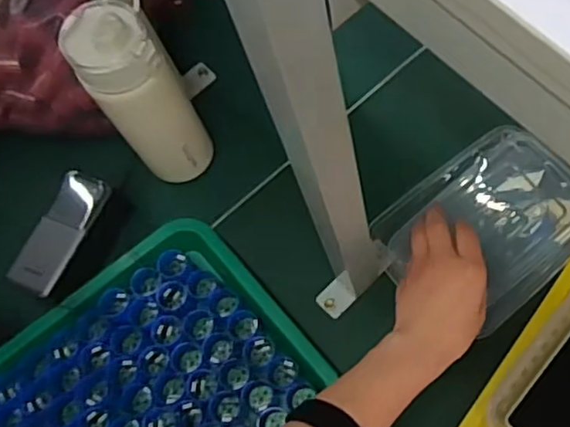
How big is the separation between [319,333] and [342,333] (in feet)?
0.074

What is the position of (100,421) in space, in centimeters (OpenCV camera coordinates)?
(-16.3, 19.2, 58.2)

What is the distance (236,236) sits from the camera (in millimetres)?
638

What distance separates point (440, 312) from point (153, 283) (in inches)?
11.79

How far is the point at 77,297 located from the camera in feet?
2.061

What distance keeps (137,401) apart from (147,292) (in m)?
0.104

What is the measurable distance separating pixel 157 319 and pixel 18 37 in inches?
11.75

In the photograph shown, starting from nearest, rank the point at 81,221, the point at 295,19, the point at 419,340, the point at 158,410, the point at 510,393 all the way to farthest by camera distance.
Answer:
the point at 295,19 → the point at 419,340 → the point at 510,393 → the point at 158,410 → the point at 81,221

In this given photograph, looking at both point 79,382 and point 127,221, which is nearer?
point 79,382

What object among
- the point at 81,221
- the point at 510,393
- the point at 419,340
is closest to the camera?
the point at 419,340

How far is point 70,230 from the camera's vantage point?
64.5 centimetres

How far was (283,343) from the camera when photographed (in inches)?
22.83

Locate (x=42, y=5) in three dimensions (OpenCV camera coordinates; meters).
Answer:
(-0.222, -0.192, 0.668)

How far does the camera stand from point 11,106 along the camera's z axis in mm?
690

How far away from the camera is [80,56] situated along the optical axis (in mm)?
555

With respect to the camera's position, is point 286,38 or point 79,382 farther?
point 79,382

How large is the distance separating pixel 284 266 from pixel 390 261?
10.6 centimetres

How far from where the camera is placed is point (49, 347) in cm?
61.9

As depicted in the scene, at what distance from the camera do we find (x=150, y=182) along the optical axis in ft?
2.248

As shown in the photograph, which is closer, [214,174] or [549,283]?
[549,283]

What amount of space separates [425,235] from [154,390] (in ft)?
0.946

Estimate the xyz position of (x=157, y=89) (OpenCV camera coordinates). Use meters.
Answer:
(-0.103, -0.102, 0.576)

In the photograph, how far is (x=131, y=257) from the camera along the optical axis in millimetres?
628
